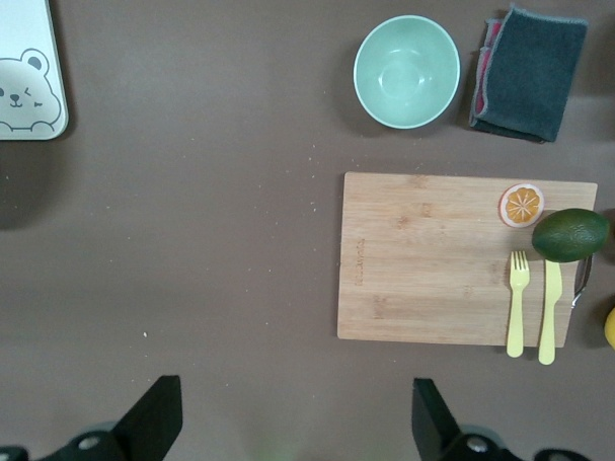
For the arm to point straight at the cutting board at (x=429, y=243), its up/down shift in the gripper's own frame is 1.9 centimetres up.
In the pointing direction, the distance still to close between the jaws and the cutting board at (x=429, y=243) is 36.7 centimetres.
